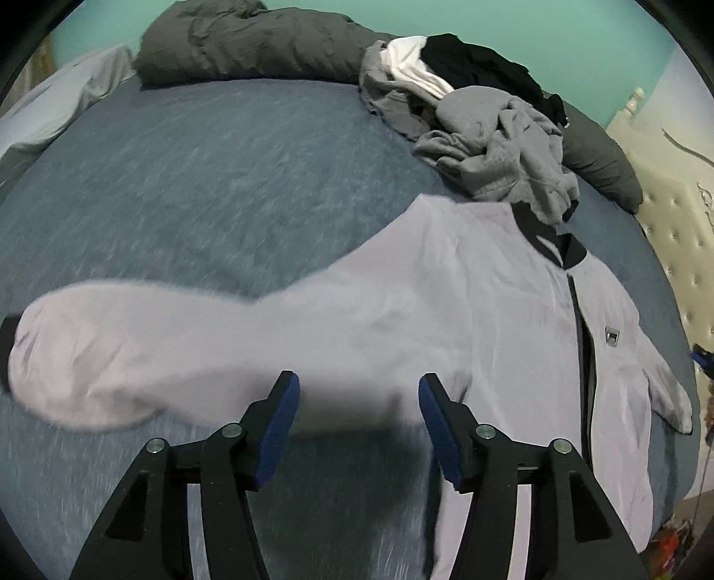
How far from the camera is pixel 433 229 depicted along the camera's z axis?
247mm

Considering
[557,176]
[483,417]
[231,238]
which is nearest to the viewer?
[483,417]

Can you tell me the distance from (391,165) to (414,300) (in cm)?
22.8

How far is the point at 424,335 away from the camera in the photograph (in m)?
0.208

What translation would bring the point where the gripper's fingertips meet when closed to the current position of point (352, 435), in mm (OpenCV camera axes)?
(-4, 61, 56)

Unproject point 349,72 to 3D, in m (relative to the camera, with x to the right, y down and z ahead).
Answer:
(-0.018, -0.506, 0.440)

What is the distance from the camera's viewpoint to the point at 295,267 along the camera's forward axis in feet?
0.791

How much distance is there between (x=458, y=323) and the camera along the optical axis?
22.3 centimetres

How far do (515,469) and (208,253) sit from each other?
268 millimetres

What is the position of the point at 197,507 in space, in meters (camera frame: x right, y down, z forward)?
(-0.117, 0.147, 0.134)

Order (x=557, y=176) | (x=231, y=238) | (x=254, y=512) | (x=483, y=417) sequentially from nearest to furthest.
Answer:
1. (x=254, y=512)
2. (x=483, y=417)
3. (x=231, y=238)
4. (x=557, y=176)

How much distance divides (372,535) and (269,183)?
14.03 inches

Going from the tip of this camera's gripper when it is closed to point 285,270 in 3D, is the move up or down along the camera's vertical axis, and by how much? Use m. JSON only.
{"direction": "up", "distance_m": 0.065}

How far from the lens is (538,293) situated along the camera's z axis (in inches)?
11.04

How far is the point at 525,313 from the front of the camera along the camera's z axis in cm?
26.2

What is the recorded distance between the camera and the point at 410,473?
0.594 feet

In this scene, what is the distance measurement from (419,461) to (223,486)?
17.6cm

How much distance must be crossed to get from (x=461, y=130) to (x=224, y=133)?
1.200 ft

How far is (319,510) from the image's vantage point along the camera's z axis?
15.6 centimetres

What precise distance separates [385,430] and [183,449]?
6.18 inches

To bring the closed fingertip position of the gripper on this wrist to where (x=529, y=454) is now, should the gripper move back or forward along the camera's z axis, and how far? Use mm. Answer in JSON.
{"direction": "back", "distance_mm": 66}

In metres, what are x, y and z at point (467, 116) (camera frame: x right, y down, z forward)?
(0.182, -0.313, 0.351)

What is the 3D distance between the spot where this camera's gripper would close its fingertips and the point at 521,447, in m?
0.082

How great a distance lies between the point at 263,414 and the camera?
85 millimetres

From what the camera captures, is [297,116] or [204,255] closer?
[204,255]

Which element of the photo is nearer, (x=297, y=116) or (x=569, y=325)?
(x=569, y=325)
